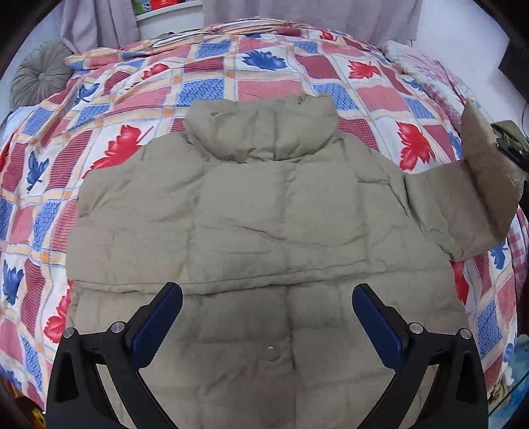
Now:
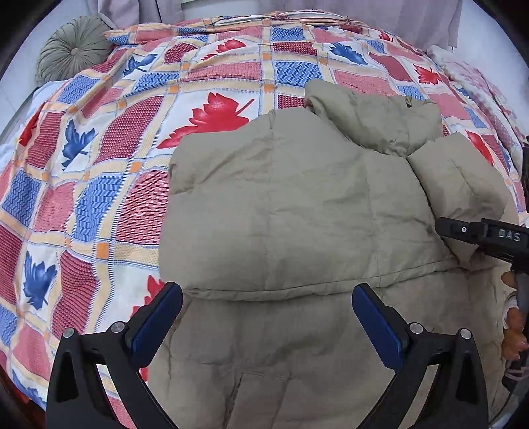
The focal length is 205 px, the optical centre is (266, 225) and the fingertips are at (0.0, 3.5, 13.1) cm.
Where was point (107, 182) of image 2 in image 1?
[50, 207]
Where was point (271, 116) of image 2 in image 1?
[144, 148]
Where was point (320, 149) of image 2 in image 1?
[167, 173]
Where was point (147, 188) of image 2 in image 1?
[71, 212]
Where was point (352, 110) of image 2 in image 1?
[209, 127]
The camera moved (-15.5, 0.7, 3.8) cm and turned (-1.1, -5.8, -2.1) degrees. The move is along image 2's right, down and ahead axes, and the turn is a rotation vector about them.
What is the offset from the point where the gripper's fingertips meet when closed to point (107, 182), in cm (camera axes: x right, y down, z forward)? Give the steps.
In image 1: (50, 207)
Lens distortion: too large to triangulate
Estimated depth ≈ 21.3 cm
Right of the camera ≈ -21.8 cm
Down from the camera ≈ -5.9 cm
From the fingertips = (right, down, depth) - fingertips = (-21.8, -5.9, 21.3) - (0.0, 3.5, 13.1) = (-21.8, -9.4, 8.2) cm
Between the fingers? no
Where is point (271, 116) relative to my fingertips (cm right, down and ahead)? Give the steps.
In image 1: (144, 148)
Lens distortion: too large to triangulate
Estimated depth ≈ 23.0 cm
Right of the camera ≈ 0.7 cm
Down from the camera ≈ -13.7 cm
From the fingertips = (right, down, depth) - fingertips = (0.7, -13.7, 23.0) - (0.0, 3.5, 13.1) = (0.7, -17.2, 9.9) cm
Between the fingers? no
